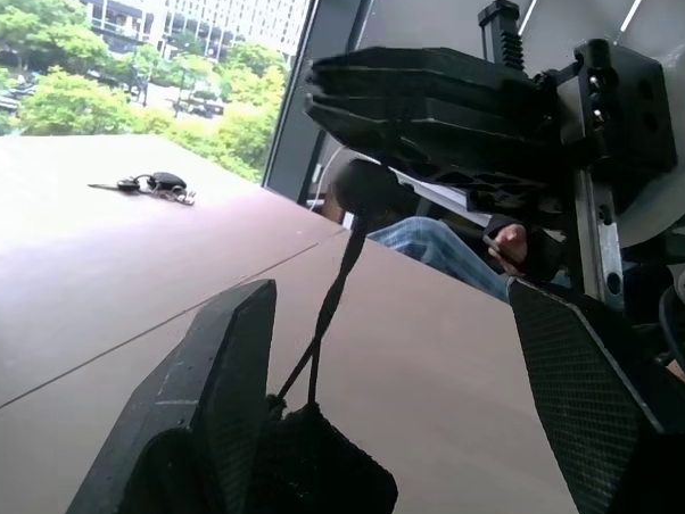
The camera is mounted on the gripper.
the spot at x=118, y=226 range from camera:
44.5 centimetres.
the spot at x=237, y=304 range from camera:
8.4 centimetres.
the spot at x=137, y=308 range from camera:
34.4 centimetres.
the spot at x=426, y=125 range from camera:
11.4 centimetres.
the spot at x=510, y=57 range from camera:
16.2 centimetres.
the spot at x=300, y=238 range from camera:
57.4 centimetres.
